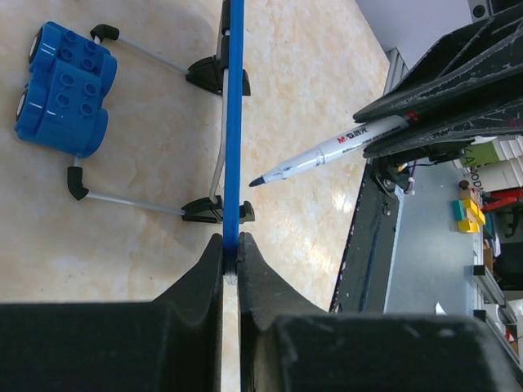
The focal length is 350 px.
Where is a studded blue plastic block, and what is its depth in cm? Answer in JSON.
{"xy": [61, 113], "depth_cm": 23.2}
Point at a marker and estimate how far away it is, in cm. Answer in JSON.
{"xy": [347, 142], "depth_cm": 16.1}
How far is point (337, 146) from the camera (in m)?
0.16
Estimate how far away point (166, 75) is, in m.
0.35
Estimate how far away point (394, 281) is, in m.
0.59
